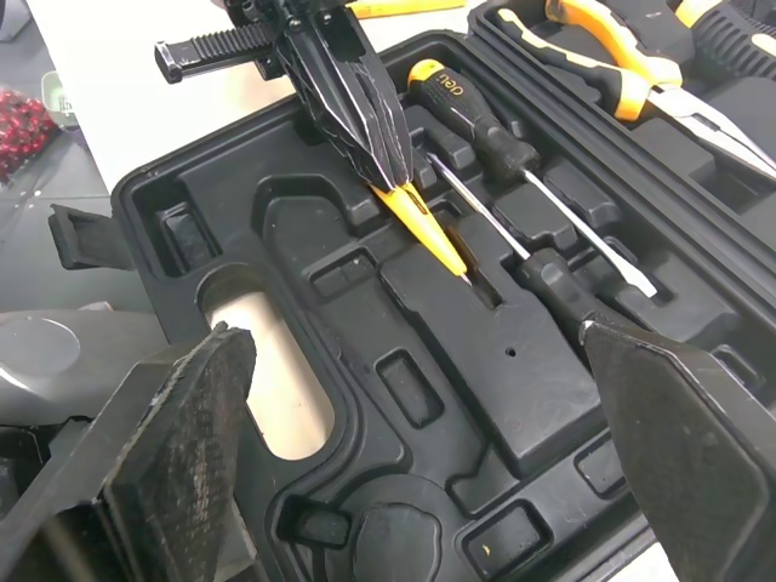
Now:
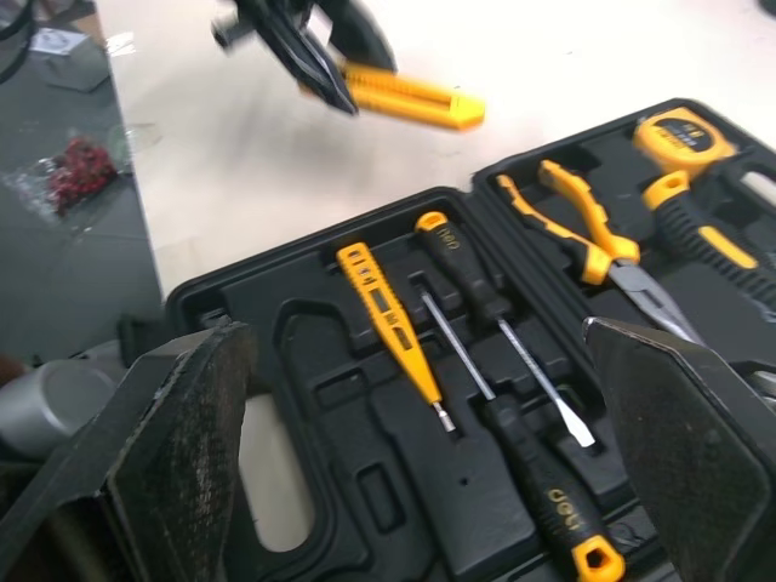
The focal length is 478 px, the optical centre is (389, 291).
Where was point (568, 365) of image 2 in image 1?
[614, 210]
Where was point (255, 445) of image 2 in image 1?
hidden
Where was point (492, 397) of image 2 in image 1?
[529, 255]
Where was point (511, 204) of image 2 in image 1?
[519, 38]
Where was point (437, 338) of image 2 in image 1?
[451, 203]
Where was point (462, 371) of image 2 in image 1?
[488, 231]
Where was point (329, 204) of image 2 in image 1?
hidden
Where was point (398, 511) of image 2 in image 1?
[432, 400]
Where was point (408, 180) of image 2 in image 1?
[388, 37]
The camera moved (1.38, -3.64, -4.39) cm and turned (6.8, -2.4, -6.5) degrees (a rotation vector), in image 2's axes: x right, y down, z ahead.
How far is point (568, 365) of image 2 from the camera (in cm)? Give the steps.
Match in image 1: (614, 210)
Lens distortion: small
Corrected for the turn = (614, 210) rotated by (-6.8, 2.4, 6.5) degrees = (641, 294)
Shift in x = 641 - 568 = 73 px
Pixels from centre = 641 - 389 = 252 px
Depth = (focal length * move right - pixels from centre * move ahead) / shift = (478 * 1.38 - 252 * (-4.39)) / 73 = (659.64 - (-1106.28)) / 73 = 1765.92 / 73 = 24.2 cm
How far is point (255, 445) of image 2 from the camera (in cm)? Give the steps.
Match in image 1: hidden, so can't triangulate
Depth by eye ≈ 24.1 cm
